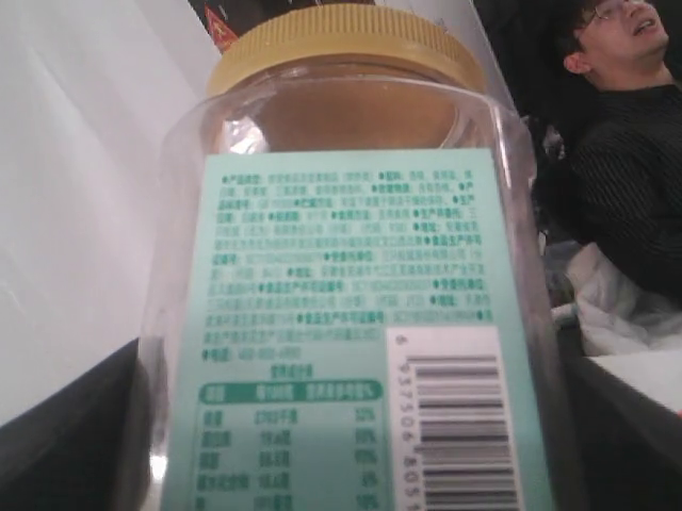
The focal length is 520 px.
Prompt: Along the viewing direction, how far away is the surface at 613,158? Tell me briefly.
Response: It's roughly 101.0 cm from the lens.

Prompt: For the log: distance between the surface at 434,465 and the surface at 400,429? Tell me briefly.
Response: Approximately 0.6 cm.

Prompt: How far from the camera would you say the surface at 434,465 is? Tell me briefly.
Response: Roughly 6.4 cm.

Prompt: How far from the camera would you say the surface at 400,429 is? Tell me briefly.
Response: Estimated at 6.5 cm.

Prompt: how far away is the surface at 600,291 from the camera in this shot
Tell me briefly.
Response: Maybe 100.0 cm.

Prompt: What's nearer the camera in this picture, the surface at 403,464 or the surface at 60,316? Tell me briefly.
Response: The surface at 403,464 is closer.

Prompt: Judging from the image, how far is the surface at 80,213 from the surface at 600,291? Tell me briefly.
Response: They're about 89.4 cm apart.

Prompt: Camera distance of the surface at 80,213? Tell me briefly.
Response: 56.7 cm or so.

